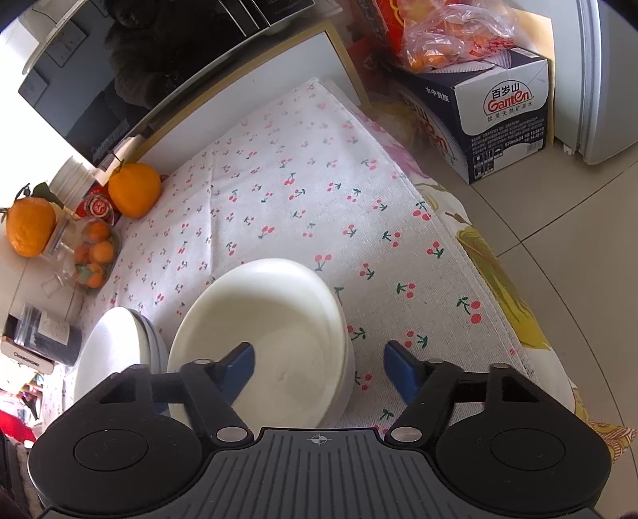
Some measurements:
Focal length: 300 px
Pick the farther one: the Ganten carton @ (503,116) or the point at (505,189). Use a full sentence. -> Out of the Ganten carton @ (503,116) and the point at (505,189), the one further from the camera is the point at (505,189).
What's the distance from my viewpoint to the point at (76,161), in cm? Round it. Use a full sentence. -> The z-distance from the camera to the point at (76,161) is 38cm.
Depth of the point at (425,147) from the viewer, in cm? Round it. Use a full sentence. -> The camera is separated from the point at (425,147) by 64cm.
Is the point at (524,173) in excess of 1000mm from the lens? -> no
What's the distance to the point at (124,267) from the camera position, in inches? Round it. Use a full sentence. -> The estimated depth of the point at (124,267) from the camera is 15in.
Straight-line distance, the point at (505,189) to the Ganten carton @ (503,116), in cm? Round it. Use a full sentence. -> The Ganten carton @ (503,116) lies at a distance from the point at (505,189) of about 16cm.
